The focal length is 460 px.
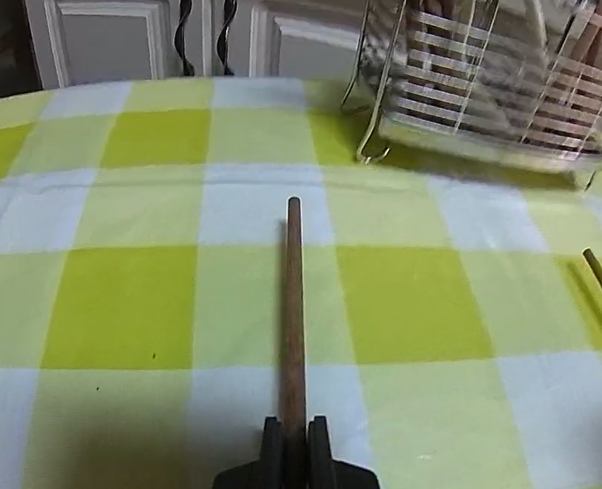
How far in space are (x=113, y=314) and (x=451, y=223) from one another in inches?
6.13

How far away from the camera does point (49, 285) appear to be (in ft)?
0.535

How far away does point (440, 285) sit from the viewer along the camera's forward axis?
18.3 cm

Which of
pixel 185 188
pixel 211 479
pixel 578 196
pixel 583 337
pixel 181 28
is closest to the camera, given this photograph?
pixel 211 479

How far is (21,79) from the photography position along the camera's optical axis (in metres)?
0.851

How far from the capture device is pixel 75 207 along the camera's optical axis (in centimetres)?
19.6

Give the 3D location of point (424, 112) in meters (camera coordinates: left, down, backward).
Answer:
(-0.059, -0.065, -0.210)

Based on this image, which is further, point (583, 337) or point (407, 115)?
point (407, 115)

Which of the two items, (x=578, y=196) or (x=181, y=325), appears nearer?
(x=181, y=325)

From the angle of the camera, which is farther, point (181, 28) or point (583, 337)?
point (181, 28)

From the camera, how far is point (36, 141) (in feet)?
0.765

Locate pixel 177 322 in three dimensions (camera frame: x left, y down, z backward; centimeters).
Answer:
(4.5, 2.7, -15.8)

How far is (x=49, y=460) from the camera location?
0.116 meters

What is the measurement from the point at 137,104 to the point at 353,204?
153 mm

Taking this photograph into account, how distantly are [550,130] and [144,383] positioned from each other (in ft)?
0.749

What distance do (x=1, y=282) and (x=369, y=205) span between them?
0.169 meters

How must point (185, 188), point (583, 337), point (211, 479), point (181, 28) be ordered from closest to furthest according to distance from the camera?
1. point (211, 479)
2. point (583, 337)
3. point (185, 188)
4. point (181, 28)

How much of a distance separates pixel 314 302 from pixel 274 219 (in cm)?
4.7

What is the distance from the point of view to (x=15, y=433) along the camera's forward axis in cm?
12.0

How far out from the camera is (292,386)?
13.9 centimetres

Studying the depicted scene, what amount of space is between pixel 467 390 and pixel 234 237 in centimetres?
11.0

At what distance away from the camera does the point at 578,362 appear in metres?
0.164

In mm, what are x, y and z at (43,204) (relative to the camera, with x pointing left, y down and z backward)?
(124, -24, -196)
